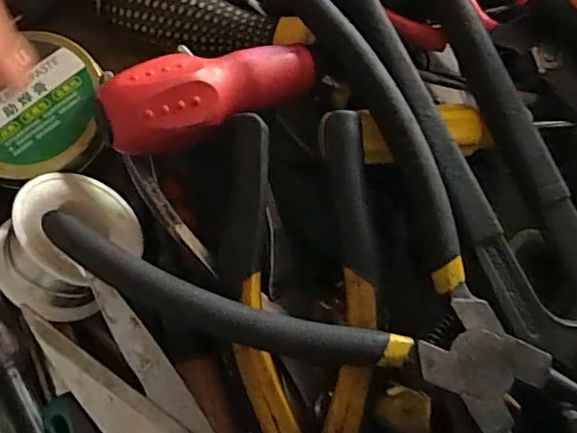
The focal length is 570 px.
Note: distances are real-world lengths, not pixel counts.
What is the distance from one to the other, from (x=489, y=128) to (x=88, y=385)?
0.182 m

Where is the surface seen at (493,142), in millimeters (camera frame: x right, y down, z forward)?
(82, -31, 239)

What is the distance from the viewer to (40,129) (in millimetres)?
221

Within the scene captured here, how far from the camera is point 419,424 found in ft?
0.686

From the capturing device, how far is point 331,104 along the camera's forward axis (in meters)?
0.241

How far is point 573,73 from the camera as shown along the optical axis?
0.252 meters

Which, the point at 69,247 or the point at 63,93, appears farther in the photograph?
the point at 63,93

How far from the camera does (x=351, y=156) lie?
0.700 ft

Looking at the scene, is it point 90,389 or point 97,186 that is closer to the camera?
point 90,389

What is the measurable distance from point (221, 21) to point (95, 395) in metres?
0.162

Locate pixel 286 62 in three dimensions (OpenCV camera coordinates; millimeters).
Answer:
(-2, -60, 220)

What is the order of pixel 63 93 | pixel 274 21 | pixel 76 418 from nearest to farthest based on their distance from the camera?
pixel 76 418
pixel 63 93
pixel 274 21

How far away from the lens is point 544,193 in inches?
9.02

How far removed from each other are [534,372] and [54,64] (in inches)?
8.39

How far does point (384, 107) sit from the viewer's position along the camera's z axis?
0.723ft

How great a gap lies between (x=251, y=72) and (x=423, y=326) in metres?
0.110

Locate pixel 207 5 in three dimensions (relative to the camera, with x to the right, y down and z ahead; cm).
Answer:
(-3.7, -9.4, 24.9)

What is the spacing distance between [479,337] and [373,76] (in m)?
0.101

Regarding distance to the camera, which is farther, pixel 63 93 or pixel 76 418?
pixel 63 93

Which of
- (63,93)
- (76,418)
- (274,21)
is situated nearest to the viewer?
(76,418)

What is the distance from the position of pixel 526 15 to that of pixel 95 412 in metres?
0.231

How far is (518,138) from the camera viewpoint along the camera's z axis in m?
0.234

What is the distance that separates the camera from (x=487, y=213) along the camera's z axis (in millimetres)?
223
